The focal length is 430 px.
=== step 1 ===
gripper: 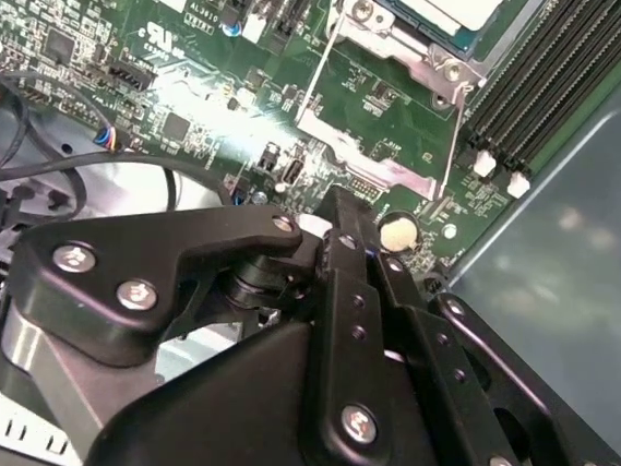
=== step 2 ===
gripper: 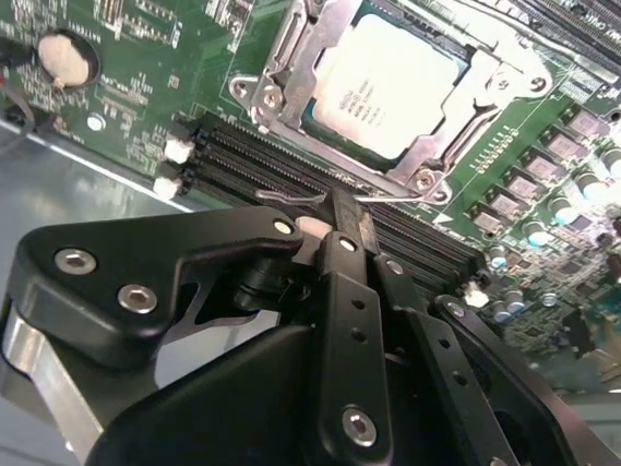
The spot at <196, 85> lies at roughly 17 centimetres from the camera.
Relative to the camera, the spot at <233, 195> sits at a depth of 20 centimetres.
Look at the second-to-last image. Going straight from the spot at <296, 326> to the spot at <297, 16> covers 14 centimetres.
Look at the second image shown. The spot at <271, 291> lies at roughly 11 centimetres from the camera.
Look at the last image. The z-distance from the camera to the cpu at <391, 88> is 16 centimetres.
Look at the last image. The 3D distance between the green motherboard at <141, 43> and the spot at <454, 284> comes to 17 centimetres.
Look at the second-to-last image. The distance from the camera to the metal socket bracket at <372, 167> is 21 centimetres.
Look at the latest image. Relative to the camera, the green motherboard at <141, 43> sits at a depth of 17 centimetres.
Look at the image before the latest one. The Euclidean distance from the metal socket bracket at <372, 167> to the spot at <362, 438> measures 17 centimetres.
